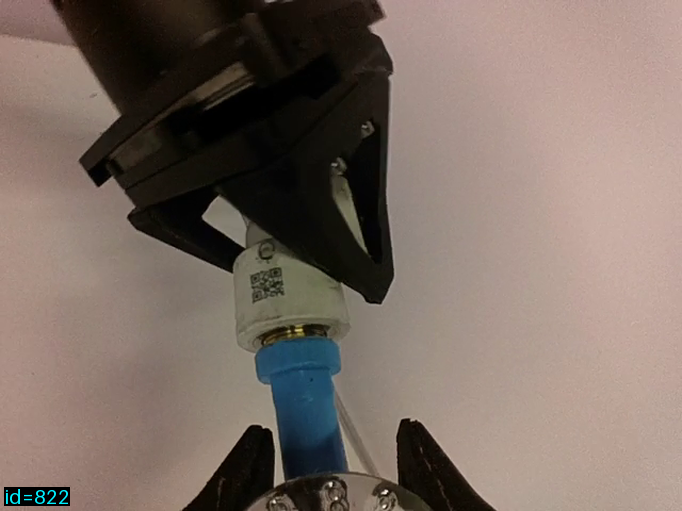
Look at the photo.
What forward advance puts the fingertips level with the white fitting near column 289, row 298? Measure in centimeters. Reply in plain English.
Something like 3.0cm.
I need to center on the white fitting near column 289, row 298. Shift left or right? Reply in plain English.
I'd say left.
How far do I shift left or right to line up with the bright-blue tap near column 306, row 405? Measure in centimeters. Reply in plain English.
About 1.0cm to the left.
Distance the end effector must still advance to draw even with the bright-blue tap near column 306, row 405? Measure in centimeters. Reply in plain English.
About 0.8cm along the axis.
